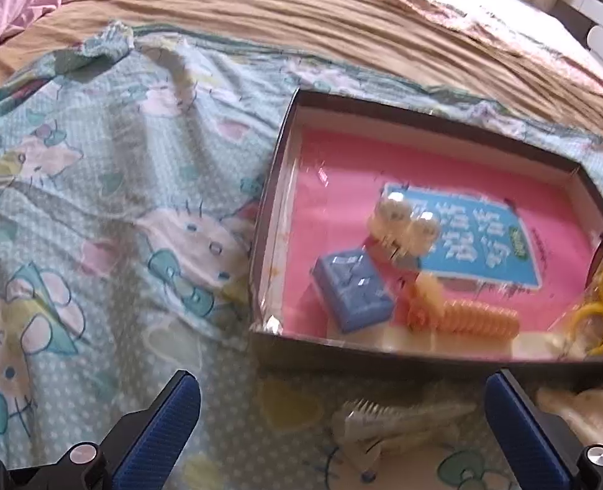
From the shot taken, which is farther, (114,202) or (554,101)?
(554,101)

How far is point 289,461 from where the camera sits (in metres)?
0.156

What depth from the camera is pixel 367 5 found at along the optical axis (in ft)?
2.145

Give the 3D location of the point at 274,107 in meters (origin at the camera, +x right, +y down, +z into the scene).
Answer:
(-0.027, -0.130, 0.345)

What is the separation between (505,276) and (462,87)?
0.330 meters

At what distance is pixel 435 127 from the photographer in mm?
320

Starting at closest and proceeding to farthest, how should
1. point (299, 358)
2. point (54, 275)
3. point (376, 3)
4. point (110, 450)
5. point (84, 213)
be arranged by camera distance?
point (110, 450), point (299, 358), point (54, 275), point (84, 213), point (376, 3)

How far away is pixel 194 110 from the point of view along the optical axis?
31.7 centimetres

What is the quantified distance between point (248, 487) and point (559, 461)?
0.437ft

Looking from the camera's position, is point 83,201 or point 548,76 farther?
point 548,76

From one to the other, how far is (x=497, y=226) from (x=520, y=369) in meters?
0.139

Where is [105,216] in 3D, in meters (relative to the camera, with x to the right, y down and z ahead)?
(-0.137, -0.022, 0.242)

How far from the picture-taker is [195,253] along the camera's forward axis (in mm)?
224

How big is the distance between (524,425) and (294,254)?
17.5 cm

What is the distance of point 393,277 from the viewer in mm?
233

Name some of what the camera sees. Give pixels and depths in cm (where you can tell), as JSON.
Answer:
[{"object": "blue case", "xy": [352, 289], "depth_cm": 19.4}, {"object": "pink floor", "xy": [334, 189], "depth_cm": 28.0}, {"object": "Hello Kitty sheet", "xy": [61, 252], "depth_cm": 21.6}, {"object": "tan blanket", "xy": [310, 3], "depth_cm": 60.3}, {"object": "orange coil hair tie", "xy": [466, 317]}]

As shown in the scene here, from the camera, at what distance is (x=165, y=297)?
0.200 meters

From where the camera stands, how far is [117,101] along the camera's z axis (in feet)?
1.106
